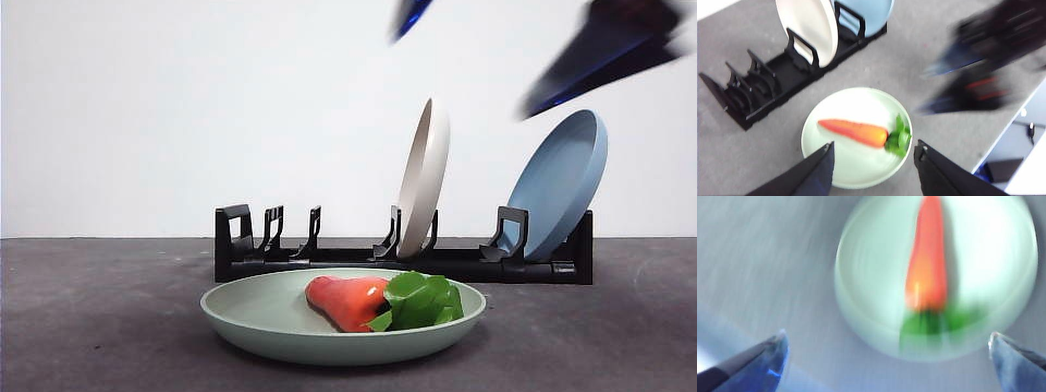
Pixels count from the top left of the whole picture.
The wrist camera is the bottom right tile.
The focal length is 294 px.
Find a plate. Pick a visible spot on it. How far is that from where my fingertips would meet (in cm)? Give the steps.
Where the fingertips would meet: at (890, 340), depth ~ 13.4 cm
Plate: at (991, 239), depth ~ 29.0 cm
Forward = object depth - fingertip depth = 29.0 - 13.4 = 15.6 cm
Right of the fingertips ~ 9.9 cm
Down from the fingertips ~ -7.0 cm
Total distance = sqrt(forward**2 + right**2 + down**2) = sqrt(15.6**2 + 9.9**2 + (-7.0)**2) = 19.8 cm
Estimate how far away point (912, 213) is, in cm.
33.4
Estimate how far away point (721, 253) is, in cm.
43.1
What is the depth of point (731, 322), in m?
0.39
